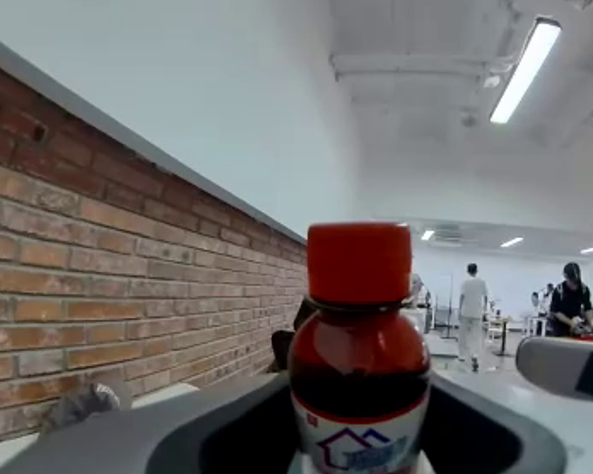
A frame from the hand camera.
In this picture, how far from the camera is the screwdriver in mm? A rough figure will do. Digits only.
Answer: Not in this picture
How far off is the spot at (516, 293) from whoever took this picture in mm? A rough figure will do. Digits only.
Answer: 4539
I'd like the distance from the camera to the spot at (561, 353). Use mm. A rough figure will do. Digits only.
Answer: 70
